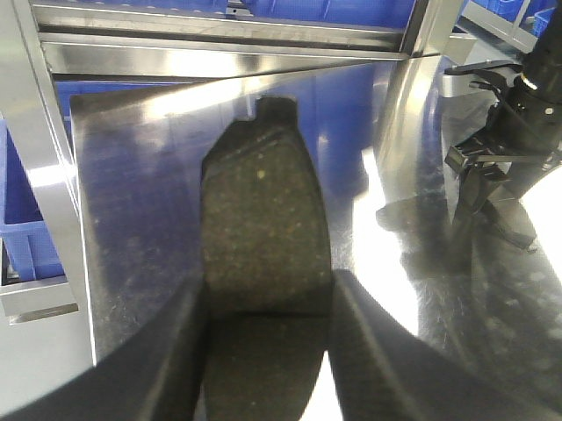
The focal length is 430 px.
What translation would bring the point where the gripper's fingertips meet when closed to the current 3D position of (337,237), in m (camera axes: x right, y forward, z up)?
(0.065, 0.302, -0.015)

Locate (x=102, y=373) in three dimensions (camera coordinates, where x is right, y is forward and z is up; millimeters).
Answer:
(-27, 70, -29)

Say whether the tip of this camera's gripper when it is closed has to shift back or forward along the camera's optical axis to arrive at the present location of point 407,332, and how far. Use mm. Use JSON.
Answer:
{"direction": "back", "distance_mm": 33}

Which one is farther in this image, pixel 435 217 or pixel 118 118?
pixel 118 118

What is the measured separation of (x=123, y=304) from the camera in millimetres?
352

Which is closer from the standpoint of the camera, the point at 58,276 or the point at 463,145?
the point at 463,145

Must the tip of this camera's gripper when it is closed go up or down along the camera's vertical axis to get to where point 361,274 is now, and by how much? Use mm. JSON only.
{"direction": "down", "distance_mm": 45}

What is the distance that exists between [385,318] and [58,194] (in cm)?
64.1

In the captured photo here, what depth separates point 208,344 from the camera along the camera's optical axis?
0.368 feet

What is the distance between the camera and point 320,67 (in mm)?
701

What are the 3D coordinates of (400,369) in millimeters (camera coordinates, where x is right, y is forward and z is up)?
(22, 73, -30)

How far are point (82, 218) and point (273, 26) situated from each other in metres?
0.419

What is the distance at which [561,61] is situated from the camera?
35.6cm

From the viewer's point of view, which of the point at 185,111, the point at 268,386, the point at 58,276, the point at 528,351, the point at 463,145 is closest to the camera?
the point at 268,386

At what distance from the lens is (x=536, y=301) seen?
1.275 ft

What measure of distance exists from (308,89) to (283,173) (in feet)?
1.815

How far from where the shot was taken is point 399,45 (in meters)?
0.773

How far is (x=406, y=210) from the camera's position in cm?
46.0

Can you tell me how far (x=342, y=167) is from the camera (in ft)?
1.654

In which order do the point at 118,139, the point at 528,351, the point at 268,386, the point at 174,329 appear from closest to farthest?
the point at 174,329 → the point at 268,386 → the point at 528,351 → the point at 118,139

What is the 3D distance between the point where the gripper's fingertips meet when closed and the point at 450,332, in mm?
293

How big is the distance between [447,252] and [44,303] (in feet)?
2.634

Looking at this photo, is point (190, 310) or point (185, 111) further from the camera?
point (185, 111)

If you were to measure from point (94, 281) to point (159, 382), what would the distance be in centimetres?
32.9

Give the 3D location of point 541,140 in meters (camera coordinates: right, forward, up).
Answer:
(0.248, 0.402, 0.046)

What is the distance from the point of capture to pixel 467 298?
1.261 ft

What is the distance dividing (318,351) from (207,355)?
29 mm
